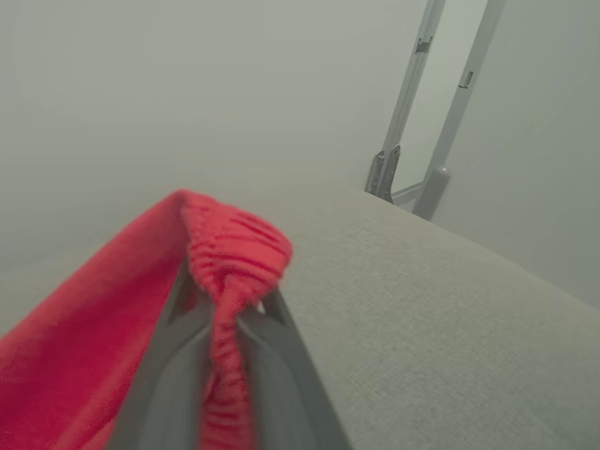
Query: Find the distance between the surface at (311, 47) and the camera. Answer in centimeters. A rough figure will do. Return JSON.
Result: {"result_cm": 83}
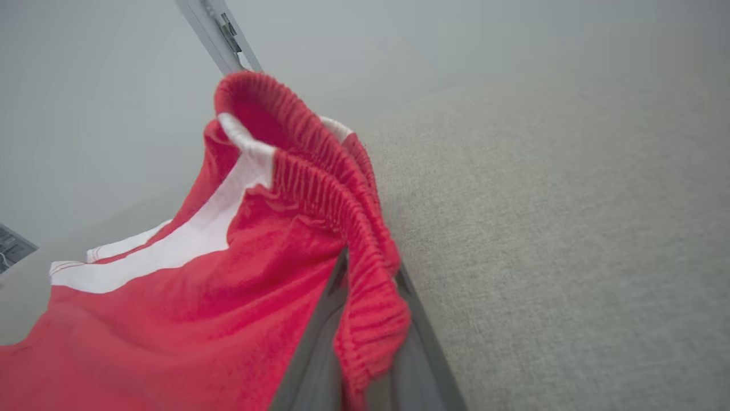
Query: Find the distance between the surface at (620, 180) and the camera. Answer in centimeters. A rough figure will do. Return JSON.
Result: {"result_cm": 13}
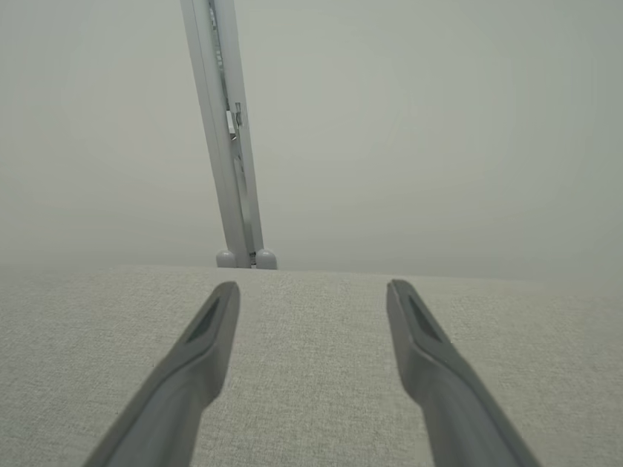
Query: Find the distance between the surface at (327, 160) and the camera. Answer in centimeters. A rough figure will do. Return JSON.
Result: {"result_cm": 60}
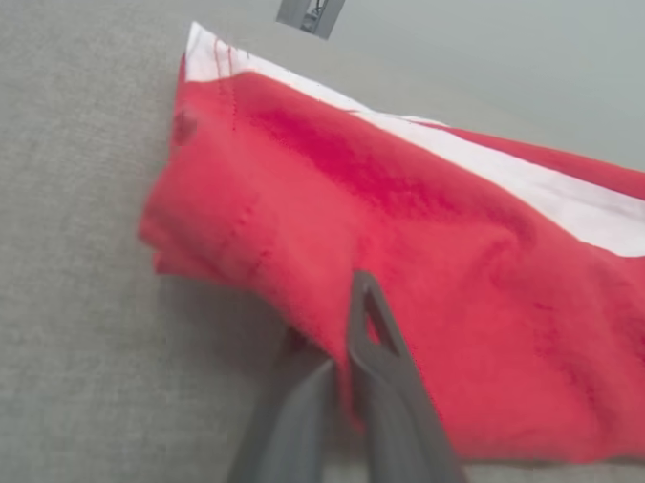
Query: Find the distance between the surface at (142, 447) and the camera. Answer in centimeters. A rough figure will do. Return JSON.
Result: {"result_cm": 10}
